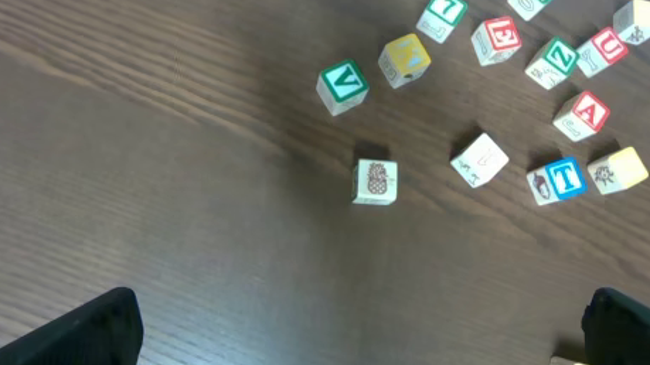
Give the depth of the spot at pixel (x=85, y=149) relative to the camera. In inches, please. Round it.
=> I'd estimate 14 inches.
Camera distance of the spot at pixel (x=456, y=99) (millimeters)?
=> About 405 millimeters.
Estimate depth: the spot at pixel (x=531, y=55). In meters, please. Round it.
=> Looks like 0.42 meters.
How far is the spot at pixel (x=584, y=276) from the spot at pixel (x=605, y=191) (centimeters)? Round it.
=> Around 8 centimeters.
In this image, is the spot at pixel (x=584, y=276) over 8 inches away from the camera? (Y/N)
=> Y
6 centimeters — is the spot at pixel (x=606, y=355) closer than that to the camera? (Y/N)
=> N
